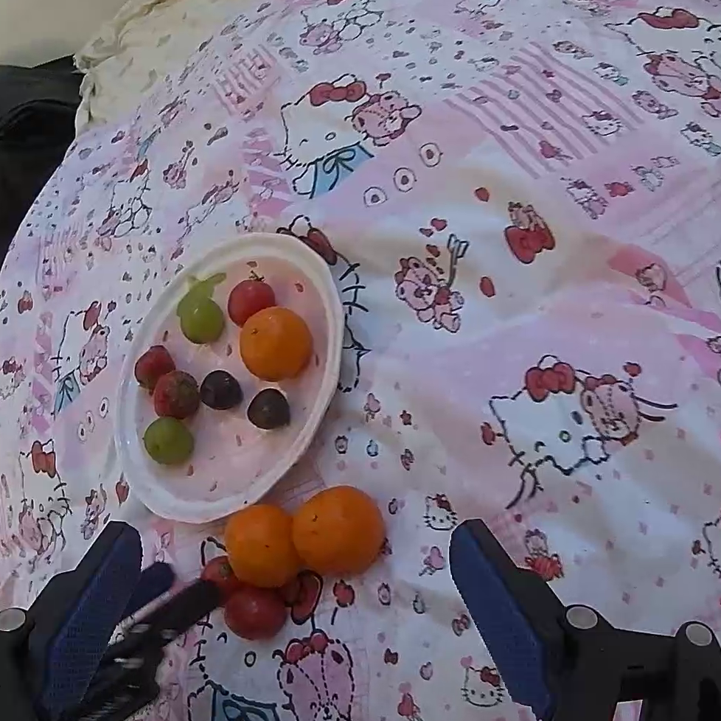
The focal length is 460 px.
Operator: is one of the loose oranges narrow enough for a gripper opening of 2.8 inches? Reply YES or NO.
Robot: YES
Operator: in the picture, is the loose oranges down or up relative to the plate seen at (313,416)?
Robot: Down
